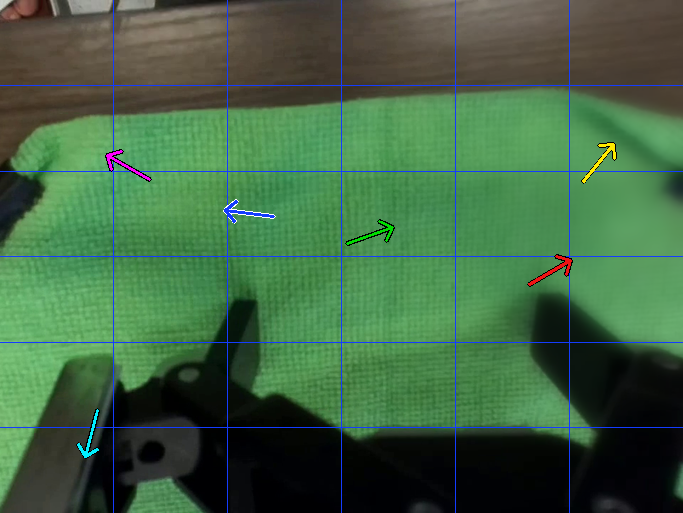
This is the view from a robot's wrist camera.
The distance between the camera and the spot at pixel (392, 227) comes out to 15cm.
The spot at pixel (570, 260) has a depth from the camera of 16cm.
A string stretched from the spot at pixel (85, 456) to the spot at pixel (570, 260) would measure 14cm.
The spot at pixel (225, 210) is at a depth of 15cm.
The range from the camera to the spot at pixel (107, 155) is 14cm.
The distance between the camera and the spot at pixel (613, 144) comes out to 16cm.
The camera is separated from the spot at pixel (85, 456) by 9cm.
